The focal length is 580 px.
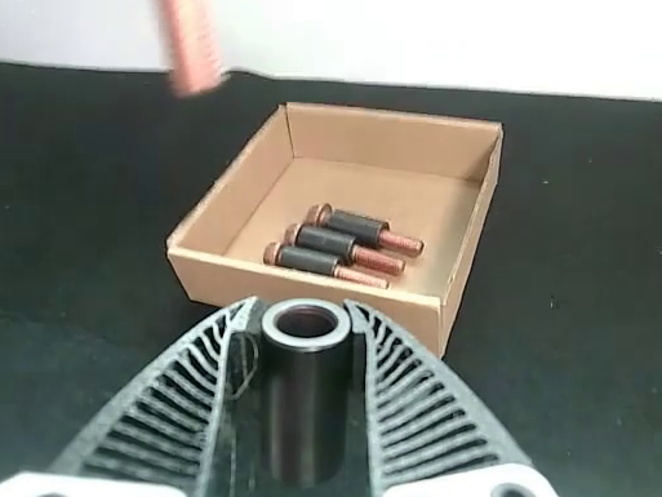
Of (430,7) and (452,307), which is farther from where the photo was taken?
(430,7)

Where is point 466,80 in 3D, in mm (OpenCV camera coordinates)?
(112, -139, 476)

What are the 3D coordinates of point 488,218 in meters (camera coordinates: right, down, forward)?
(0.099, -0.019, 0.365)

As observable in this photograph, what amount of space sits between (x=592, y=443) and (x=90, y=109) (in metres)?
0.49

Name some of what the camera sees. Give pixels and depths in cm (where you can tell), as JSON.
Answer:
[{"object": "bolt", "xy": [183, 7]}, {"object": "box", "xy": [235, 220], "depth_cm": 37.0}, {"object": "black sleeve", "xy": [301, 395], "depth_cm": 12.0}]

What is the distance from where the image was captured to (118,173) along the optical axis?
1.492 feet

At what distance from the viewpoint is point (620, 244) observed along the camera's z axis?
336mm

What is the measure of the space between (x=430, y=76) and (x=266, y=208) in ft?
0.64

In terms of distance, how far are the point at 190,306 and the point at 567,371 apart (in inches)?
8.17

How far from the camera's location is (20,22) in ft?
1.93

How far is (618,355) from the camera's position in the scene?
285 millimetres

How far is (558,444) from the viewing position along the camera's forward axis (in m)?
0.26

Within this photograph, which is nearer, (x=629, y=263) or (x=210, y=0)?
(x=629, y=263)

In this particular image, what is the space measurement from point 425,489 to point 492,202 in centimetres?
31.8

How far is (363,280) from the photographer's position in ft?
1.07

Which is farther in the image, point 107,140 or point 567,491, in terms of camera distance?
point 107,140

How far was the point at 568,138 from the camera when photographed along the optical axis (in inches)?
16.29

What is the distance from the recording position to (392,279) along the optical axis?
33.7 centimetres
